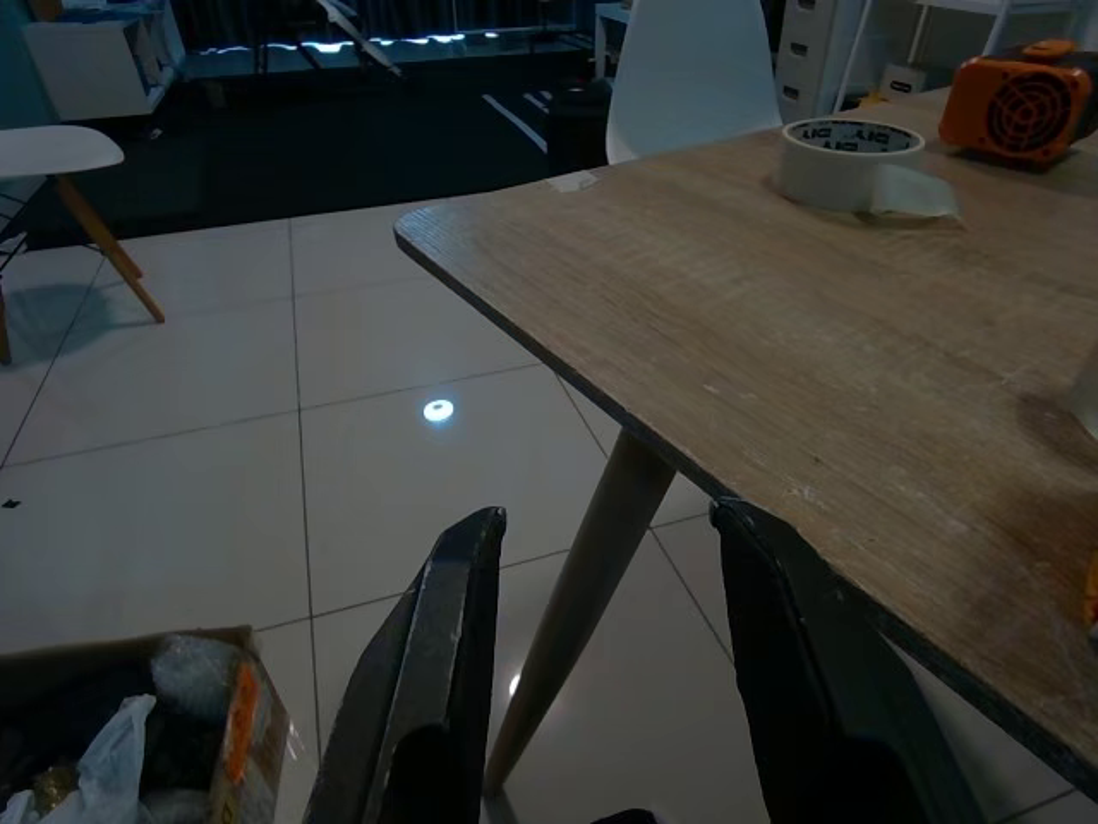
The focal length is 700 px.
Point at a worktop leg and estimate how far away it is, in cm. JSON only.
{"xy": [635, 481], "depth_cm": 45.9}
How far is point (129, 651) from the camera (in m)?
0.773
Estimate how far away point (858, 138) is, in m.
0.457
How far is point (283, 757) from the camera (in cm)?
85.1
